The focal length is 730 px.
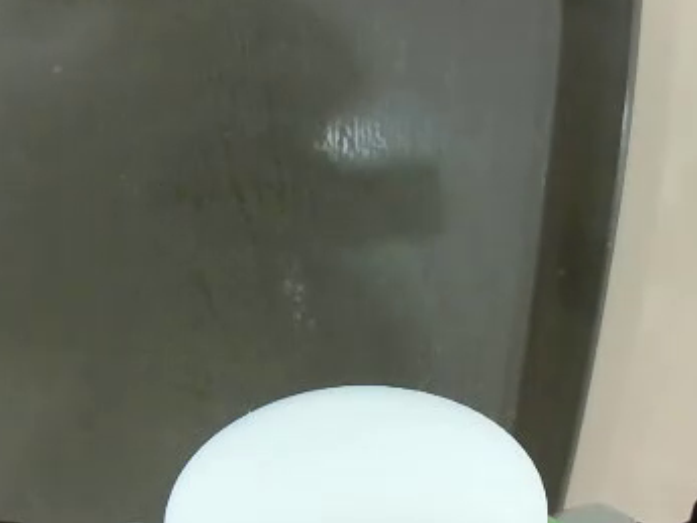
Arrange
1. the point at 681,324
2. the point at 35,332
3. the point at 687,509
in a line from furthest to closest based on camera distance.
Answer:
the point at 687,509 > the point at 681,324 > the point at 35,332

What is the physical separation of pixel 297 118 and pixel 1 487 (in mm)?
200

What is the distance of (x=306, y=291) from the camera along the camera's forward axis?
0.273m

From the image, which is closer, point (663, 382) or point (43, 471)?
point (43, 471)

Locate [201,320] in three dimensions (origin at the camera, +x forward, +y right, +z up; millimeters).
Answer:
(271, -55, -22)

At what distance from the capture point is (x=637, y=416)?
0.320m

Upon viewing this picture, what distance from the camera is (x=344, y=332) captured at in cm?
28.0

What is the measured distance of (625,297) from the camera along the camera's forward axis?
29.8 centimetres

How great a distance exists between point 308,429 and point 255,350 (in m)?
0.163

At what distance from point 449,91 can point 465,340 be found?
0.323 ft

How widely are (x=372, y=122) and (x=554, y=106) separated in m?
0.069

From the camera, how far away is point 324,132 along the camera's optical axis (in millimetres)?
255

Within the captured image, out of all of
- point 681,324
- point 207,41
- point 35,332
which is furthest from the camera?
point 681,324

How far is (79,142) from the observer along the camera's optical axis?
243 millimetres

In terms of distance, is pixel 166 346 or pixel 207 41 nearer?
pixel 207 41

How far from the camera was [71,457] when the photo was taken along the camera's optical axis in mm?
282

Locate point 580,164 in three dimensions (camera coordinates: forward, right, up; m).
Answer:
(0.264, 0.087, 0.037)

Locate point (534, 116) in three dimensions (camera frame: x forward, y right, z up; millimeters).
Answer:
(263, 69, 54)

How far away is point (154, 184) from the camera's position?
25.3 cm

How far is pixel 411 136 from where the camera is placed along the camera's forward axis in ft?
0.852

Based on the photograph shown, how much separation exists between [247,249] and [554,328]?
127 mm

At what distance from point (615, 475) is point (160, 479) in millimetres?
213

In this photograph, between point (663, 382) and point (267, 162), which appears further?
point (663, 382)
